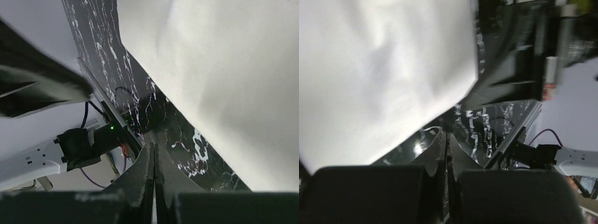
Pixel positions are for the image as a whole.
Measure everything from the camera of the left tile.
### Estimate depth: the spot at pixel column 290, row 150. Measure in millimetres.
132 millimetres from the camera.

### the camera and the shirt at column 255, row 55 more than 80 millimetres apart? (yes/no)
Yes.

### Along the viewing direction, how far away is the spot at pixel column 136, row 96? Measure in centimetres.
37.3 centimetres, roughly.

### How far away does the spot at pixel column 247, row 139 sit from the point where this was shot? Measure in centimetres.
Around 16.4 centimetres.

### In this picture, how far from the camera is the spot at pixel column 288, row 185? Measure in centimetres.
Its depth is about 14.2 centimetres.

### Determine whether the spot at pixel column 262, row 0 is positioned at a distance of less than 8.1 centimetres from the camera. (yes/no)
No.

